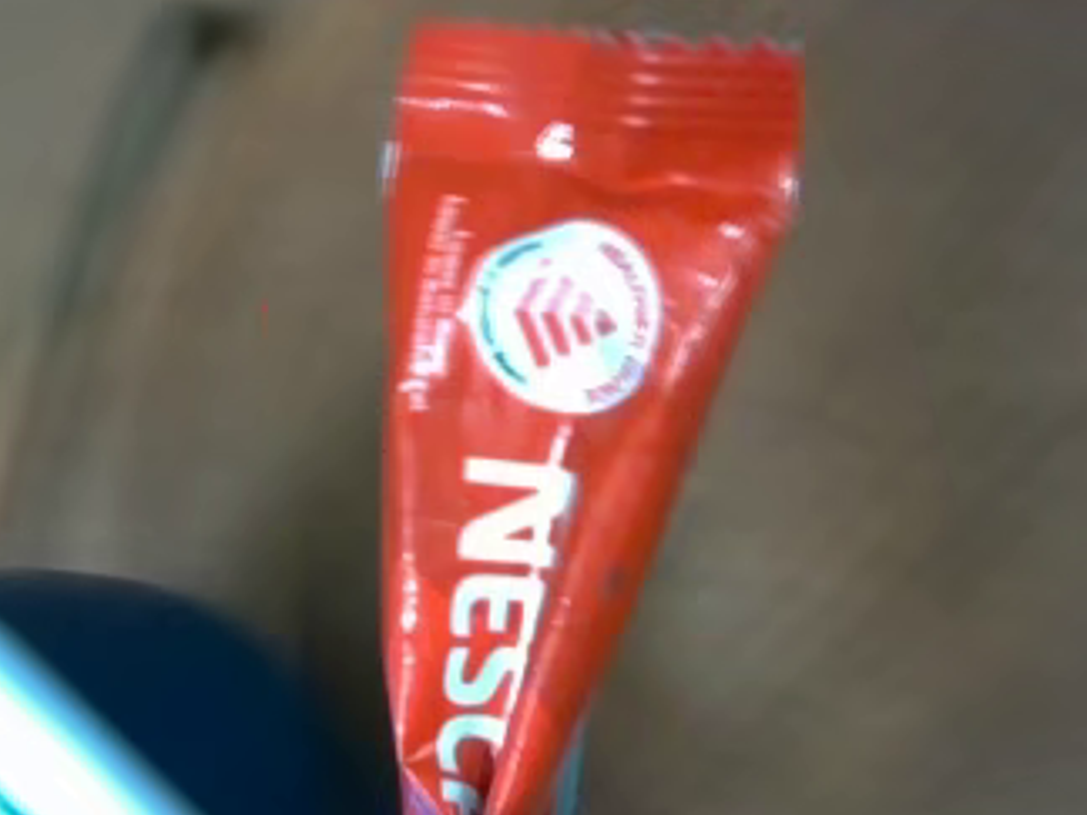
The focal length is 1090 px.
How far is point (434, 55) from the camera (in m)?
0.091
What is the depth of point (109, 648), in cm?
14.2
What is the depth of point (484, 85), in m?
0.090
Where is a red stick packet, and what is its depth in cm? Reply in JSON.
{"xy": [592, 155], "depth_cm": 8.7}
